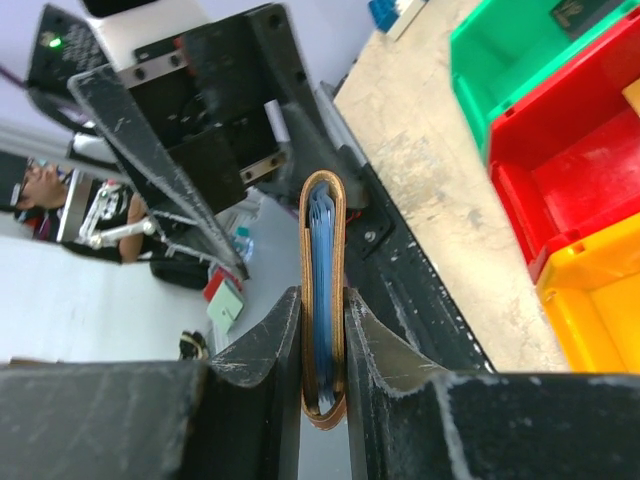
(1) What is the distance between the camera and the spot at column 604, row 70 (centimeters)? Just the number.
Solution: 26.6
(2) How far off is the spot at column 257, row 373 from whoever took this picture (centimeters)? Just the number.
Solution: 6.9
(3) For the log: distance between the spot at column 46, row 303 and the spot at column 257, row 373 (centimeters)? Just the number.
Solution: 291.7
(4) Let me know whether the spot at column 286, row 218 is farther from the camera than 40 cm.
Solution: Yep.
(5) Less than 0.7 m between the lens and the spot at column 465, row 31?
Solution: Yep.
